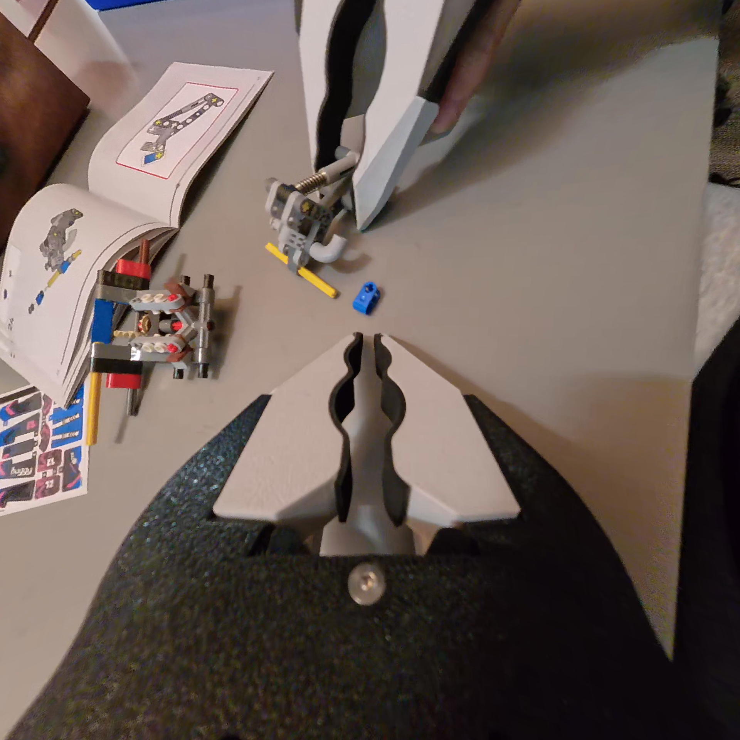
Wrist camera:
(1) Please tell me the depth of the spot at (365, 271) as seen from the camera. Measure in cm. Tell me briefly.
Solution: It's 16.6 centimetres away.
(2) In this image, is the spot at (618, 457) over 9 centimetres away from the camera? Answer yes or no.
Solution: yes
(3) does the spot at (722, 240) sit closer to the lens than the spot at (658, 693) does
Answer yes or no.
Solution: no
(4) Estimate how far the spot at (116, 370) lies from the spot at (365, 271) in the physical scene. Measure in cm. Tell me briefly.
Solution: 14.8 centimetres
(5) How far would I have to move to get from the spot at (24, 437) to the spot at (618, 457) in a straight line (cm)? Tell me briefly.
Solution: 32.4 centimetres or so.
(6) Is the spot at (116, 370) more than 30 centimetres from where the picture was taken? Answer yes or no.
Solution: no
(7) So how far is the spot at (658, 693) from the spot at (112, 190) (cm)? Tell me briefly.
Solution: roughly 34.0 centimetres
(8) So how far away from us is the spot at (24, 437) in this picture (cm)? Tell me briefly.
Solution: Its depth is about 19.7 centimetres.
